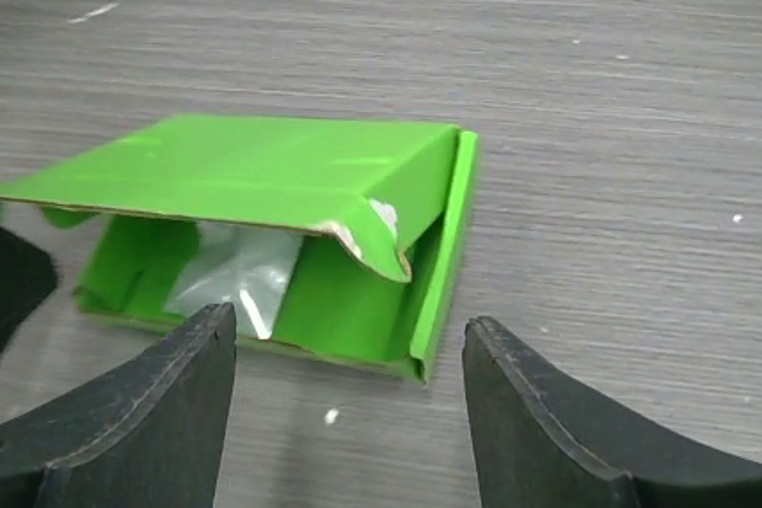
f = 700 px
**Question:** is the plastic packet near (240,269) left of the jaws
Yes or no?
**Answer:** Yes

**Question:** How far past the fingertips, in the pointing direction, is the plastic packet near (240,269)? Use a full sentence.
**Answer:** To be level with the plastic packet near (240,269), the gripper must still advance 0.07 m.

